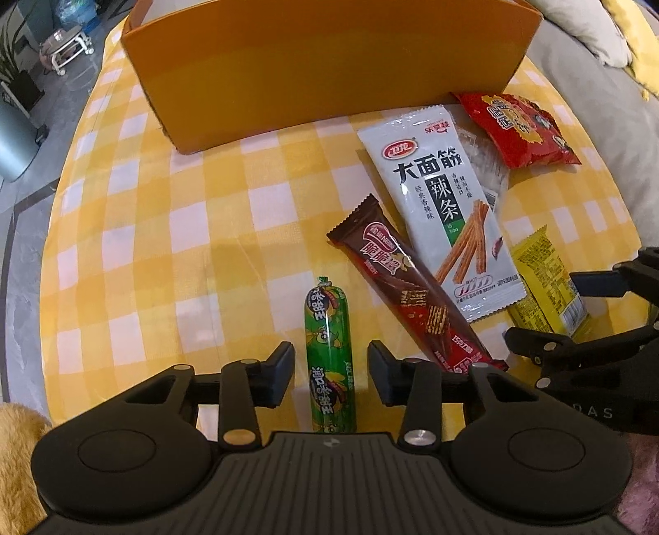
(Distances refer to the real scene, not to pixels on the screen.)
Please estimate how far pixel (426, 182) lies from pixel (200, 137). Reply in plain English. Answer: 0.156 m
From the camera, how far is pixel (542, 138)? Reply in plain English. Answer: Somewhere near 0.189 m.
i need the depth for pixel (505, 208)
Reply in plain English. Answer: Close to 0.199 m.
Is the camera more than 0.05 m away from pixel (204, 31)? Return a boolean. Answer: True
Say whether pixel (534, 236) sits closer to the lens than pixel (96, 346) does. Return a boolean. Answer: False
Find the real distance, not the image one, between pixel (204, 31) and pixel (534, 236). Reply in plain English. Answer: My estimate is 0.244 m.
